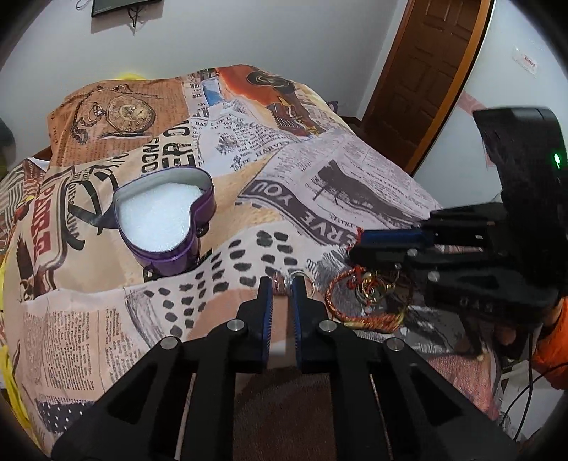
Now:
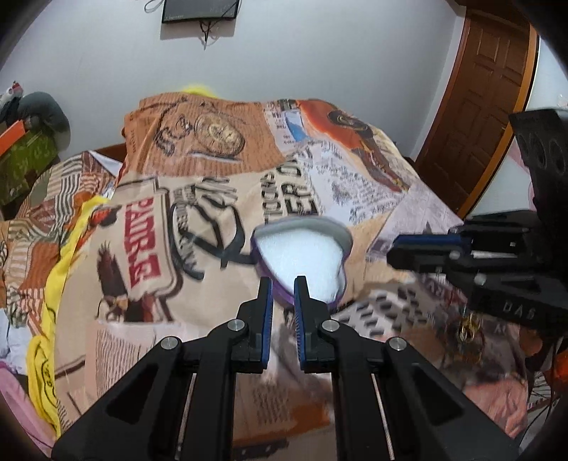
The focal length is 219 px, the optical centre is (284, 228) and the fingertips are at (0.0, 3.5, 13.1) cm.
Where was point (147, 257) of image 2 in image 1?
[42, 235]
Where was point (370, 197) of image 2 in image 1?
[259, 142]
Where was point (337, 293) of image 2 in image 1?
[182, 241]
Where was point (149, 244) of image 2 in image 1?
[45, 223]
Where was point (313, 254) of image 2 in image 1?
[168, 204]
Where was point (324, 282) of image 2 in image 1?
[171, 231]
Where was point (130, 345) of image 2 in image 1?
[37, 318]
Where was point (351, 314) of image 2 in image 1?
[206, 267]
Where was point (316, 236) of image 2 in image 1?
[178, 188]
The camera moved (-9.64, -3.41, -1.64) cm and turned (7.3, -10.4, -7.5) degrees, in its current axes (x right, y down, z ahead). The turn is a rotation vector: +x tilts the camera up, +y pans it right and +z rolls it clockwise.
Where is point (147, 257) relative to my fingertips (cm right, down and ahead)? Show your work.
Same point in image 1: (42, 235)
Lens distortion: too large to triangulate
Depth ≈ 17.7 cm
Right of the camera ≈ -13.0 cm
Down from the camera ≈ 2.7 cm
Offset = (right, down, depth) − fingertips = (-13.0, 2.7, 17.7) − (0.0, 3.5, 13.1) = (-13.0, -0.8, 4.6) cm
Would the fingertips close on that exact spot? no
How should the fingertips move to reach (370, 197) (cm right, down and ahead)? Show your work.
Same point in image 1: (259, 142)
Lens distortion: too large to triangulate
Depth ≈ 30.6 cm
Right of the camera ≈ 12.7 cm
Down from the camera ≈ -4.6 cm
Offset = (right, down, depth) − fingertips = (12.7, -4.6, 30.6) − (0.0, 3.5, 13.1) = (12.7, -8.1, 17.5) cm
Would the fingertips close on that exact spot? no
